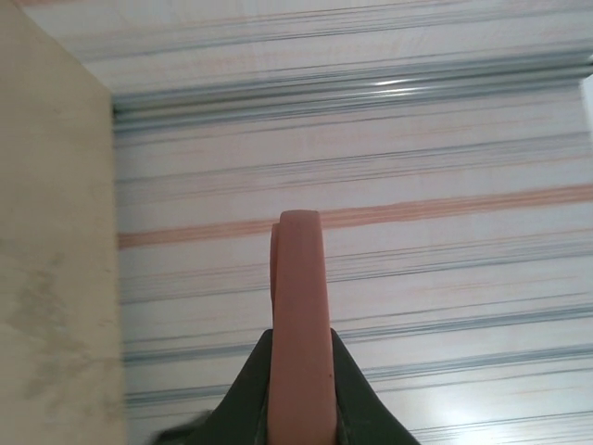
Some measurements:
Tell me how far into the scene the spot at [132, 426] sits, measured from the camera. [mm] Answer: Depth: 661 mm.
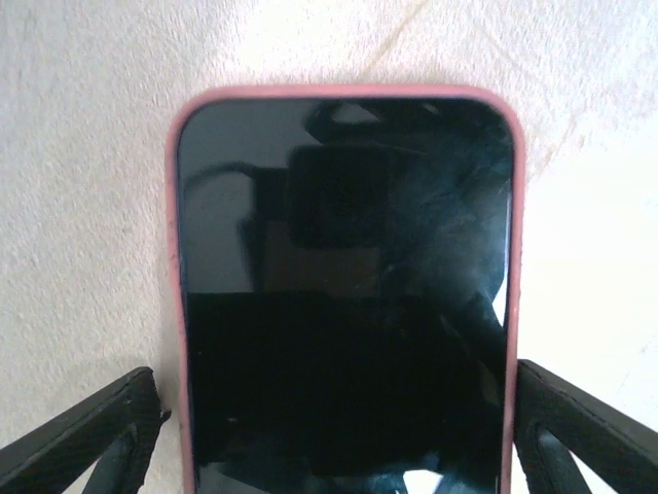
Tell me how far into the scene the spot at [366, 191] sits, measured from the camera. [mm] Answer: Depth: 82 mm.
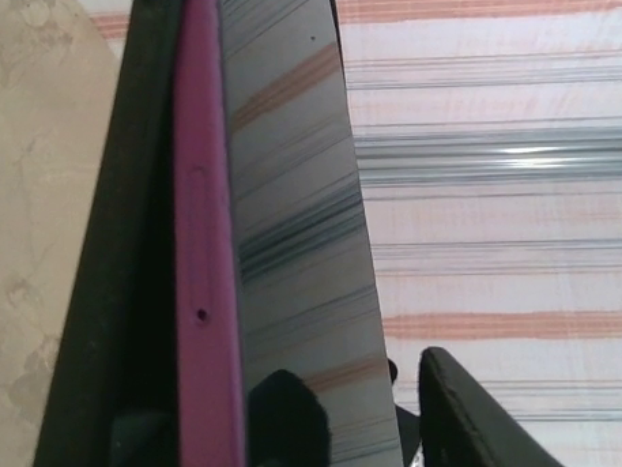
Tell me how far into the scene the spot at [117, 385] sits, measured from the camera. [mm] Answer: Depth: 65 mm.
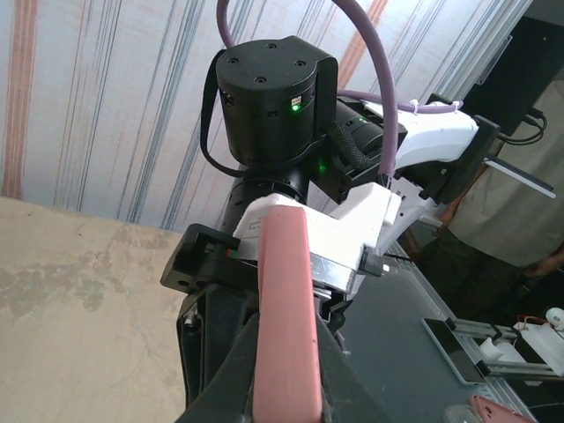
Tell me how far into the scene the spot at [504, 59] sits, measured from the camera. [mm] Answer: Depth: 783 mm.
